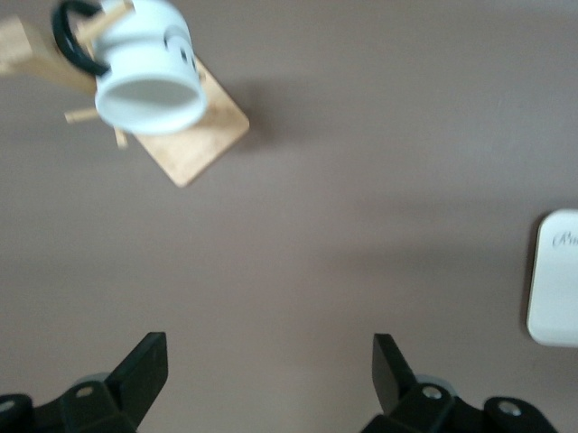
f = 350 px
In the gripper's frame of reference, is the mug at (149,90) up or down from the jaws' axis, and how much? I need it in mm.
Shift 172 mm up.
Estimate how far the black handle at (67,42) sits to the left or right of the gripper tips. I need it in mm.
158 mm left, more or less.
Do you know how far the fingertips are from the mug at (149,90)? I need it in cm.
28.6 cm from the fingertips.
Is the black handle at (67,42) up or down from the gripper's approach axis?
It's up in the gripper's frame.
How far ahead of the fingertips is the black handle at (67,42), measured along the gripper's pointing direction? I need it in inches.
4.4 in more.
